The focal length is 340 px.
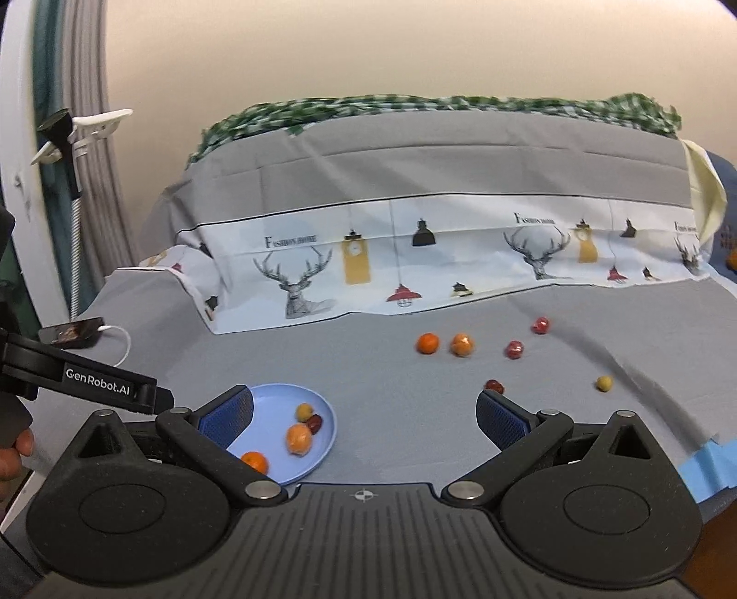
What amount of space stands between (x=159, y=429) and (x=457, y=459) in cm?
38.7

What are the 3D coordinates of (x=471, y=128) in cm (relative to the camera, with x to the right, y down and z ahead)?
(26.1, -44.5, 73.9)

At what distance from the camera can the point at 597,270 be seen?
774 mm

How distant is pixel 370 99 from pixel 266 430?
2.728 ft

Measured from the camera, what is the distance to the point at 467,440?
16.33 inches

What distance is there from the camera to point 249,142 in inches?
31.00

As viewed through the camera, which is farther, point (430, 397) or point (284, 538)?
point (430, 397)

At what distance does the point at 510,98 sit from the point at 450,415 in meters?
0.889

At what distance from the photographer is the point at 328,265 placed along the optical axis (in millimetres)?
831

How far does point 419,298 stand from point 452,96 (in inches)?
23.56

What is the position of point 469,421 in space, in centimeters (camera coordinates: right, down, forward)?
(14.4, 15.6, 44.5)

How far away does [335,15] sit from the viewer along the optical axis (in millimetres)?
731

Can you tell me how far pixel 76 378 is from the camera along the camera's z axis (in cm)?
12.8

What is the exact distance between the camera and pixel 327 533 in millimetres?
47

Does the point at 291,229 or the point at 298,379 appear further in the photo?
the point at 291,229

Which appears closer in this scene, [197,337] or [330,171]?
[197,337]

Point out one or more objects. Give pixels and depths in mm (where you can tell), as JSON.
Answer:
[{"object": "sheet", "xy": [428, 343], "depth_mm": 596}, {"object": "loose date", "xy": [494, 386]}, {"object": "small yellow fruit", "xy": [605, 383], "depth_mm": 439}]

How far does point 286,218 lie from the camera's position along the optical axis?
2.653ft
